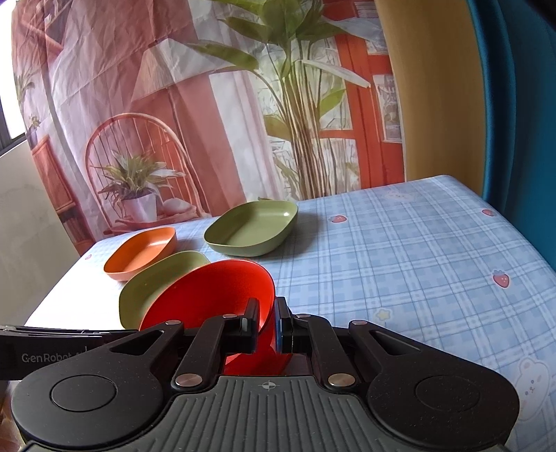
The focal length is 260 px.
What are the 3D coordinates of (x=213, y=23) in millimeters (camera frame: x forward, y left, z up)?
(415, 115, 484)

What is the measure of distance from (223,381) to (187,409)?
0.012 metres

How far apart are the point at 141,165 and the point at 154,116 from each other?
0.151 metres

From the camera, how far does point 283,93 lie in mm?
493

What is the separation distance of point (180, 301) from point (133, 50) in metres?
0.651

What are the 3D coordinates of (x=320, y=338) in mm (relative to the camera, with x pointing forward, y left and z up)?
(81, -18, -32)

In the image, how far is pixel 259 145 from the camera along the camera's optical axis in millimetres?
579

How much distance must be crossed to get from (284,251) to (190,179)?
394 millimetres

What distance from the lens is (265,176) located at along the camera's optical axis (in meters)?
0.623

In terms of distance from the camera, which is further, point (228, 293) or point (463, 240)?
point (463, 240)

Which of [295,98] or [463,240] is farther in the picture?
[295,98]

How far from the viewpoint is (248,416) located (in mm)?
43

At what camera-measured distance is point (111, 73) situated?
50.2cm

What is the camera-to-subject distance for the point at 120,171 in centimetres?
67.6

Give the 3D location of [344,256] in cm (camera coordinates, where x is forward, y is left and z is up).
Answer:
(34.4, -10.7, -1.8)

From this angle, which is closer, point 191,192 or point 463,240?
point 463,240

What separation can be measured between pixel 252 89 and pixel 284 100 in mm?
77

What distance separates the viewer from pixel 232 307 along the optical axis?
22.8 centimetres

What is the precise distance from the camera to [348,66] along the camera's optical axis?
429mm

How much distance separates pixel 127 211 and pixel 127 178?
122 millimetres

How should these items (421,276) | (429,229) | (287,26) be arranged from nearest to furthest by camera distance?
(421,276), (429,229), (287,26)

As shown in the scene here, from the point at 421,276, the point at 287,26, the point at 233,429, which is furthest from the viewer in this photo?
the point at 287,26

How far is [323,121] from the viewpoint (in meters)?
0.511
